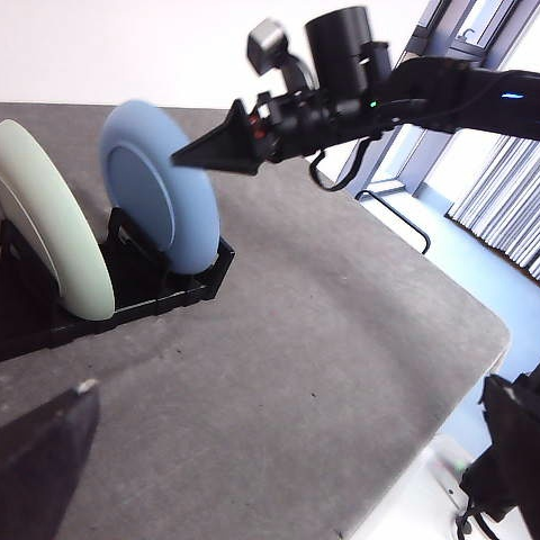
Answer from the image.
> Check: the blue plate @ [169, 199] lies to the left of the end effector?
Yep.
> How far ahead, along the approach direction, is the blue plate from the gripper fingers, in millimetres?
382 millimeters.
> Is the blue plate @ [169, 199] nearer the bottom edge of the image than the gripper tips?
Nope.
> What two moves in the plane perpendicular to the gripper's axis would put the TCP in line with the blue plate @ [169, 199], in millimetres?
Left: 120 millimeters; down: 38 millimeters.
